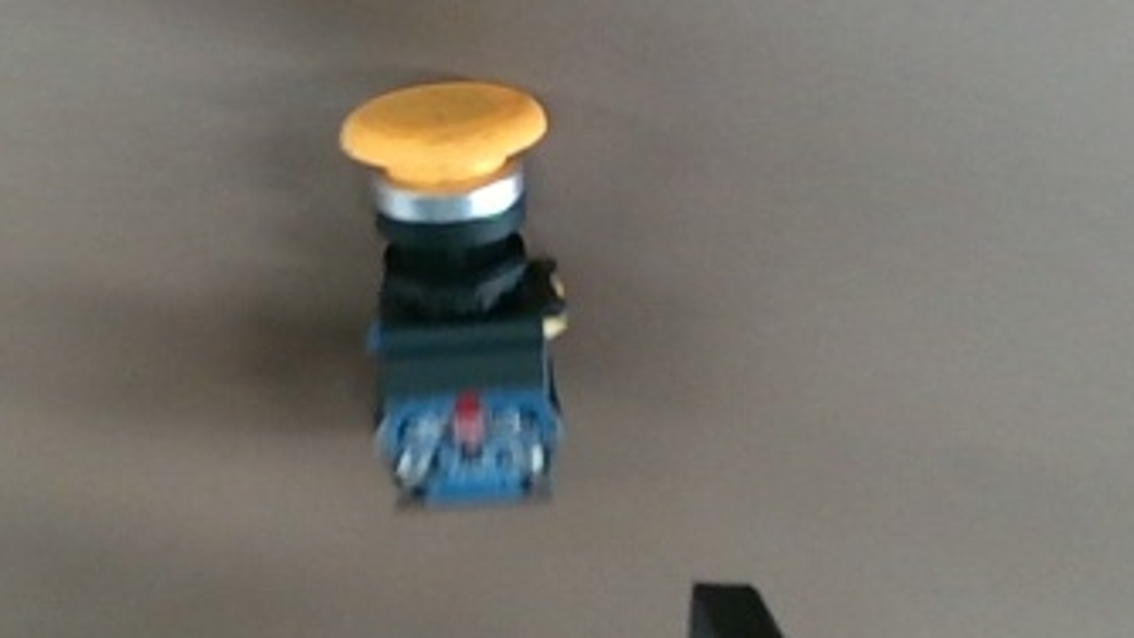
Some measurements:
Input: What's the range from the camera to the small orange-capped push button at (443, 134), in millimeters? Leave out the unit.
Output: 237
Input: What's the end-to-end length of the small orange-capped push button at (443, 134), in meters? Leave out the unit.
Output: 0.037
